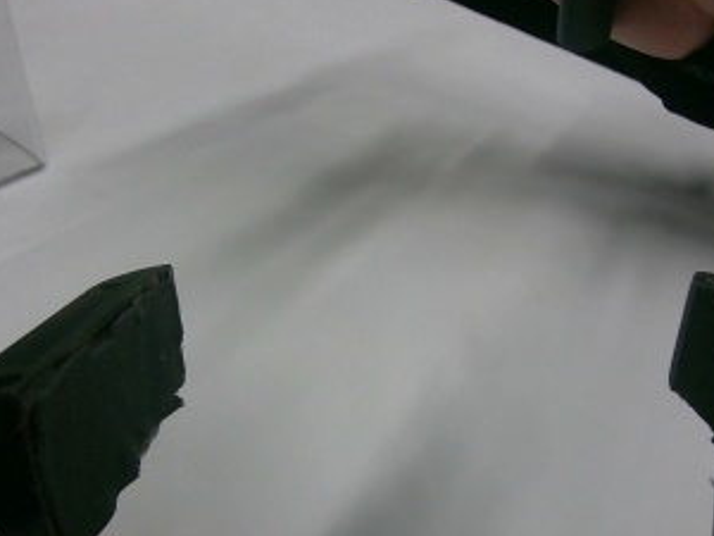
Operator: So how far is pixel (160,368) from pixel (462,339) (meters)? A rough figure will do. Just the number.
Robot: 0.16
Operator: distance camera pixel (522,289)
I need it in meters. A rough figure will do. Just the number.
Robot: 0.25
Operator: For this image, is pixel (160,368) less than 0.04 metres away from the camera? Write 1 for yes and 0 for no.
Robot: 0
